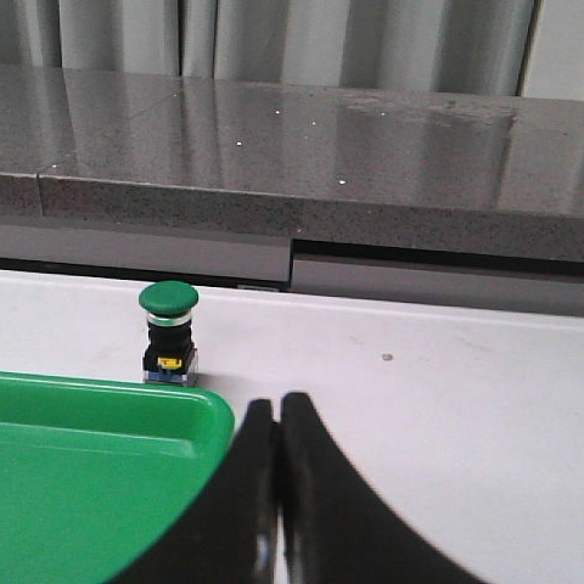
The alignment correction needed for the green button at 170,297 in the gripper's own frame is 7 centimeters to the left and 7 centimeters down.
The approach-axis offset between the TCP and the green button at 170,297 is 26 centimeters.
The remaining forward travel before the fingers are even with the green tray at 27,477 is 18 centimeters.
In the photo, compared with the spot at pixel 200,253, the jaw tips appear lower.
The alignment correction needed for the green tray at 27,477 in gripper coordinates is 14 centimeters to the left and 15 centimeters down.
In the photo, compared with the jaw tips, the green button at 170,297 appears higher.
